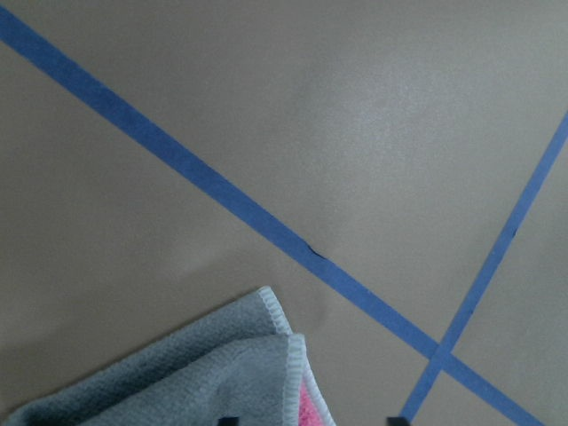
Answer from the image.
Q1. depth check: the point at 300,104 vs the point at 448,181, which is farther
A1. The point at 448,181.

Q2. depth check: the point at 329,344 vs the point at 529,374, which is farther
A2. The point at 529,374.

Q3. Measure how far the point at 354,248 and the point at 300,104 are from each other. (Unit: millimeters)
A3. Roughly 73 millimeters.

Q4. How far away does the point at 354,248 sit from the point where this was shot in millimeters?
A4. Roughly 200 millimeters.

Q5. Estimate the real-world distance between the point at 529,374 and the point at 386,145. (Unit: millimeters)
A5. Roughly 167 millimeters.

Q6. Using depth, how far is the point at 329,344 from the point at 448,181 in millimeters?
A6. Roughly 105 millimeters.

